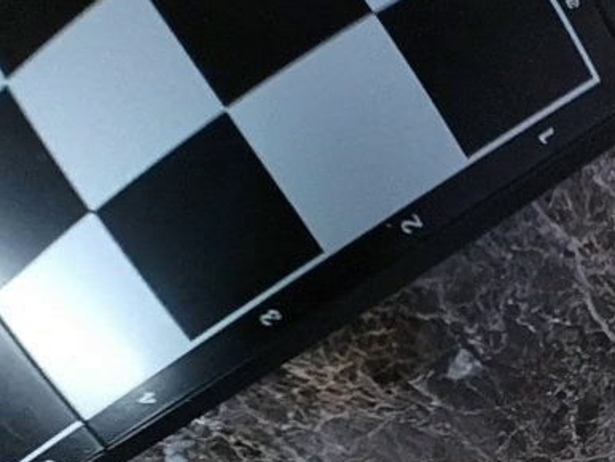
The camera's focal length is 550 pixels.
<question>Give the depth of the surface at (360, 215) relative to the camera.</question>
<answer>0.099 m</answer>
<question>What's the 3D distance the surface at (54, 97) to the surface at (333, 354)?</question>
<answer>0.081 m</answer>
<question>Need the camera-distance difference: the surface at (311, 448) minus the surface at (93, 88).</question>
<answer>0.032 m</answer>
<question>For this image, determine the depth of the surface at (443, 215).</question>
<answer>0.100 m</answer>
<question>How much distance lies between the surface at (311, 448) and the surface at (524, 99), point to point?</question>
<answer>0.093 m</answer>
